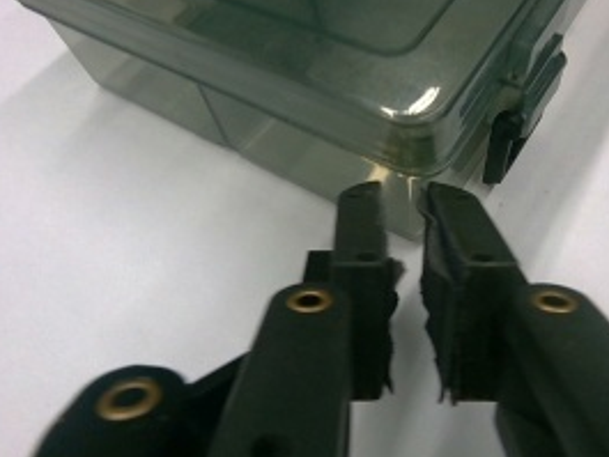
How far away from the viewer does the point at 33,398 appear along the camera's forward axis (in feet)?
0.41

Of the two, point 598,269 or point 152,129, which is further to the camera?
point 152,129

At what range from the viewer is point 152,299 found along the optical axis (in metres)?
0.13

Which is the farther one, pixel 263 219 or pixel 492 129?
pixel 263 219

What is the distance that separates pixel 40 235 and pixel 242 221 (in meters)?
0.06

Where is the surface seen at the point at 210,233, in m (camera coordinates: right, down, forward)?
(-0.025, 0.001, 0.140)

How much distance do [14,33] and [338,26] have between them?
0.16m

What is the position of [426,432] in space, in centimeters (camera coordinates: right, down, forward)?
(2.6, 4.4, 10.2)

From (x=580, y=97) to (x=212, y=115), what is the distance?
4.21 inches

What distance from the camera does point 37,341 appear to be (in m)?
0.13

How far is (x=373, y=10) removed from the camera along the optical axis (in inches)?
4.20

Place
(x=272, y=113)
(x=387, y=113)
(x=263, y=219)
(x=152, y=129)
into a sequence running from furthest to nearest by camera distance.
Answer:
(x=152, y=129), (x=263, y=219), (x=272, y=113), (x=387, y=113)

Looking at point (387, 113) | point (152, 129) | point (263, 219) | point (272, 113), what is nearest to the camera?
point (387, 113)

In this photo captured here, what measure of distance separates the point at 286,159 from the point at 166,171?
0.150 ft

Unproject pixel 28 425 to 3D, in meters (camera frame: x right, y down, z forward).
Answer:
(-0.062, 0.045, 0.121)

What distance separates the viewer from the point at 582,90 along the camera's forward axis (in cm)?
14.3

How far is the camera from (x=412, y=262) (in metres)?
0.12

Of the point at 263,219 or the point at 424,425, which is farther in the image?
the point at 263,219

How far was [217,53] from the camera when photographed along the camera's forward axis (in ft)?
0.36

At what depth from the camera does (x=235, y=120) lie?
0.13 m

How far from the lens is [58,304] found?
13.7 cm
